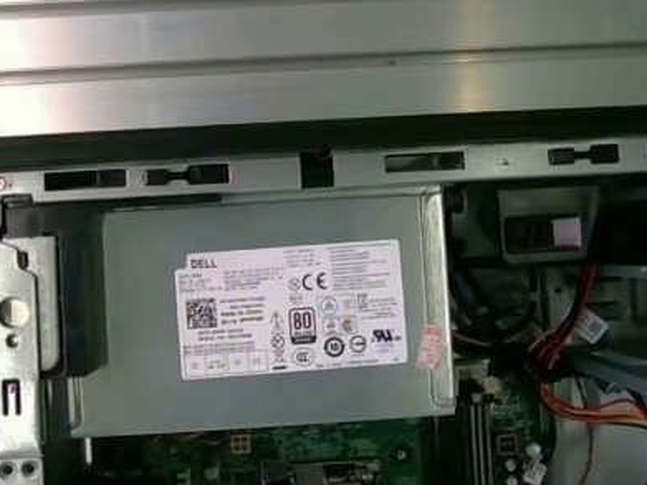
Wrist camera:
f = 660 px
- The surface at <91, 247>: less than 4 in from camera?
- No
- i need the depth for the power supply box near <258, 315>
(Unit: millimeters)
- 221 mm or so.
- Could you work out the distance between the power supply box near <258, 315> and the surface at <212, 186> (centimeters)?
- It's about 4.6 cm.
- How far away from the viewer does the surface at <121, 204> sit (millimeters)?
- The surface at <121, 204> sits about 212 mm away.
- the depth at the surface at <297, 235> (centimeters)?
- Its depth is about 22.3 cm.
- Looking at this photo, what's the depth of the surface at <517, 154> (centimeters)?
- Estimated at 22.3 cm.
